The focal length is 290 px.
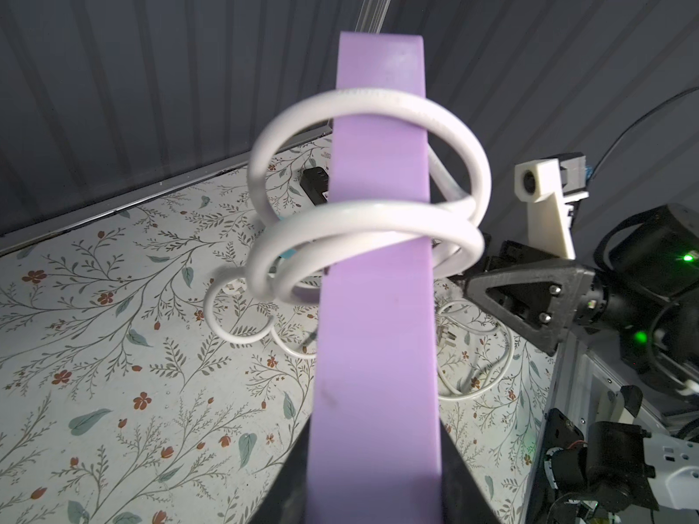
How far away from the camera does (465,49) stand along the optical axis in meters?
0.527

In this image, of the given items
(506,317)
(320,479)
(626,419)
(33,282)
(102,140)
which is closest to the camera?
(320,479)

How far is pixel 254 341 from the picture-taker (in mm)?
398

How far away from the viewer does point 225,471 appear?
0.337 meters

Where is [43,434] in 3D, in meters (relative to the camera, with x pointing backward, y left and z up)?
(-0.311, 0.297, -0.158)

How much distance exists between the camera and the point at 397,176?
3.46 inches

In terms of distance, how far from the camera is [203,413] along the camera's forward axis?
14.12 inches

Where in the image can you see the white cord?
[360,218]

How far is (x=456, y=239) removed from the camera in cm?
8.2

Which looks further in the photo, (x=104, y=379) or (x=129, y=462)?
(x=104, y=379)

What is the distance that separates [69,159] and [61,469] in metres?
0.335

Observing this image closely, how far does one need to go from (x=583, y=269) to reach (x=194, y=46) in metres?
0.515

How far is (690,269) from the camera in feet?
0.647

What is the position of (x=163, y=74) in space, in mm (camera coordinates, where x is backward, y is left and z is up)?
(-411, 245, 234)

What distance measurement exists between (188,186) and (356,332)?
53.8cm

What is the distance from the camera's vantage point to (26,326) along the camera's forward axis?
0.351 meters

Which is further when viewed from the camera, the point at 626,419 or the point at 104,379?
the point at 626,419

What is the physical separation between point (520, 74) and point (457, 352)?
473 millimetres
